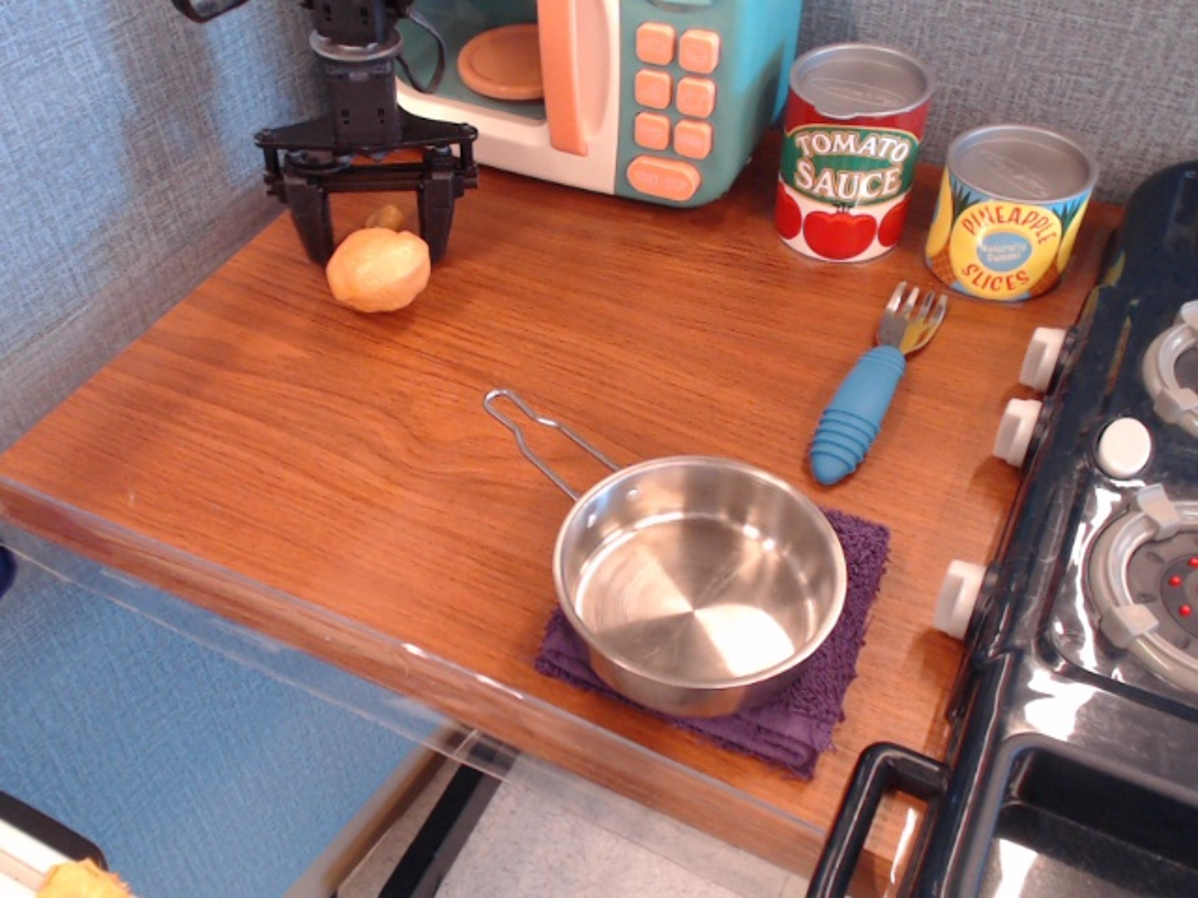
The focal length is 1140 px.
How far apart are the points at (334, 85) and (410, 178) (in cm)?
5.9
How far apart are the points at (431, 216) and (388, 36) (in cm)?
8.5
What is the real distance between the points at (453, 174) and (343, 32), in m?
0.09
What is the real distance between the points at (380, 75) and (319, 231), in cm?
8.4
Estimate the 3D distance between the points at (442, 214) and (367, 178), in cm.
3.9
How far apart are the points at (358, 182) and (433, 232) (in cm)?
4.2
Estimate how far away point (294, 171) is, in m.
0.53
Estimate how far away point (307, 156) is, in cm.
54.8
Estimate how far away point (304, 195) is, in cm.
53.7
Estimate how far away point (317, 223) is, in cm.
54.8
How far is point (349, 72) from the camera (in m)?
0.50
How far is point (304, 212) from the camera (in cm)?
54.3
